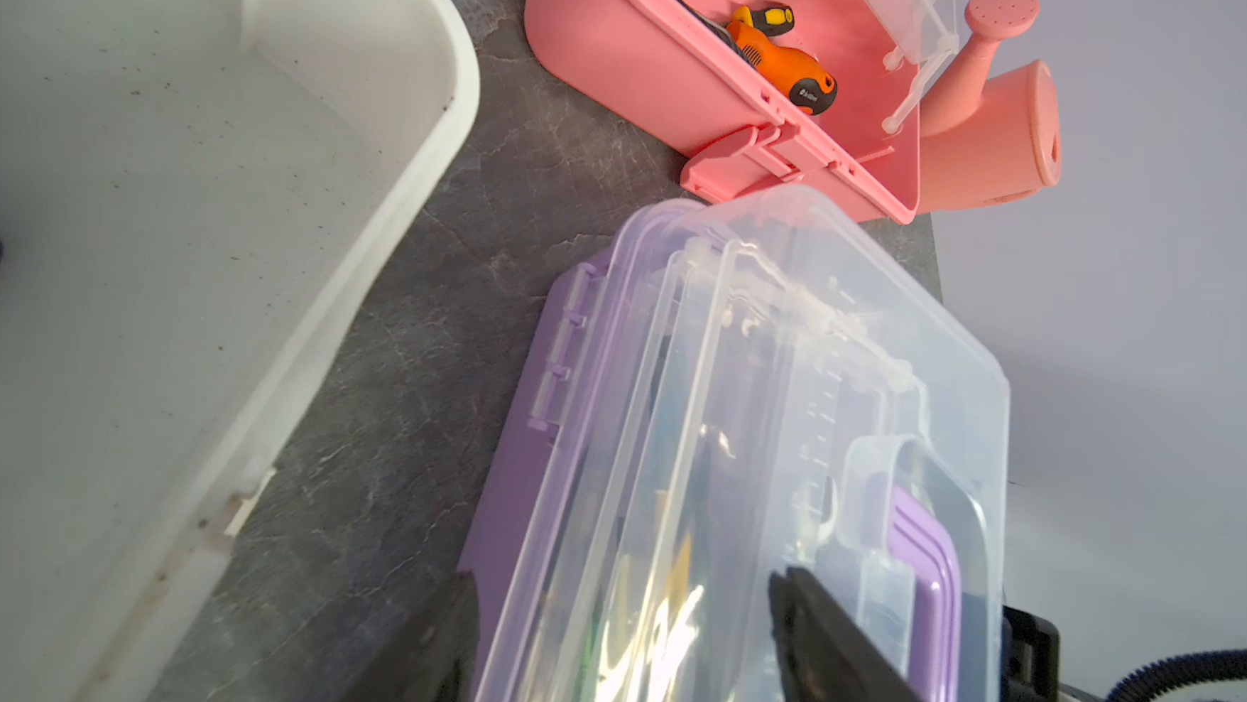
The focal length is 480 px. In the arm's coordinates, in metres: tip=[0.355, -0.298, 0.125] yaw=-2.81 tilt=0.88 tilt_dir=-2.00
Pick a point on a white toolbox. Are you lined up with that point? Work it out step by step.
White toolbox: at (148, 202)
Spot straight below the gripper: (429, 504)
Gap right in the picture ≈ -0.082 m
Gap up in the picture ≈ 0.087 m
Picture right, in the arm's axes = (cos(yaw), sin(yaw)) = (cos(-2.81), sin(-2.81)) = (-0.946, -0.326)
Picture up, in the arm's axes = (-sin(yaw), cos(yaw)) = (0.326, -0.946)
Move = gap right × picture right + gap up × picture up = -0.082 × (-0.946, -0.326) + 0.087 × (0.326, -0.946) = (0.106, -0.056) m
Goal = tip + move = (0.355, -0.298) + (0.106, -0.056) = (0.461, -0.354) m
Distance to move = √(0.106² + (-0.056)²) = 0.120 m
Lined up (within 0.02 m)? 0.120 ≥ 0.02, so no
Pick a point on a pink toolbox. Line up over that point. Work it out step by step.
Pink toolbox: at (629, 54)
Spot straight below the gripper: (429, 504)
Gap right in the picture ≈ 0.056 m
Gap up in the picture ≈ 0.166 m
Picture right, in the arm's axes = (cos(yaw), sin(yaw)) = (cos(-2.81), sin(-2.81)) = (-0.946, -0.326)
Picture up, in the arm's axes = (-sin(yaw), cos(yaw)) = (0.326, -0.946)
Move = gap right × picture right + gap up × picture up = 0.056 × (-0.946, -0.326) + 0.166 × (0.326, -0.946) = (0.001, -0.175) m
Goal = tip + move = (0.355, -0.298) + (0.001, -0.175) = (0.356, -0.473) m
Distance to move = √(0.001² + (-0.175)²) = 0.175 m
Lined up before the move (within 0.02 m)? 0.175 ≥ 0.02, so no
